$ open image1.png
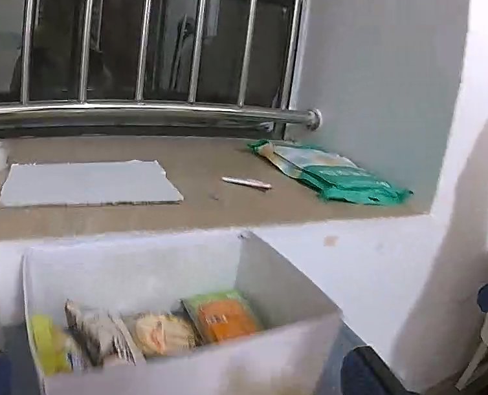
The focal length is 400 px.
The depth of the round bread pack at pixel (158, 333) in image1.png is 434 mm.
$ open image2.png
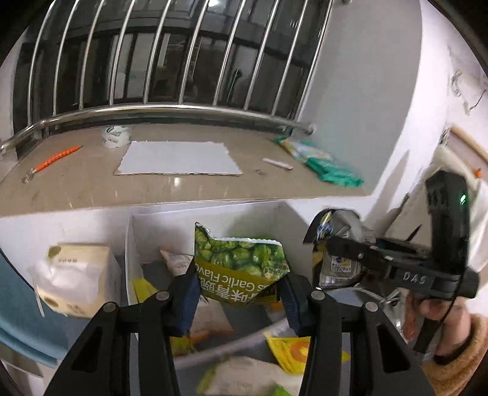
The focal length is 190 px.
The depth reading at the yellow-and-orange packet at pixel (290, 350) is 219 mm.
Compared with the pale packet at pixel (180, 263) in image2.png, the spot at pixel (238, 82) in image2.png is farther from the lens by 331 mm.
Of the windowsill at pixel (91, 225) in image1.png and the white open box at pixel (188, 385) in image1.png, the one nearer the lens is the white open box.
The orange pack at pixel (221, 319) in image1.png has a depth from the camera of 450 mm.
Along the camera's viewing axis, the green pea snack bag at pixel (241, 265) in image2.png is 93 mm out.
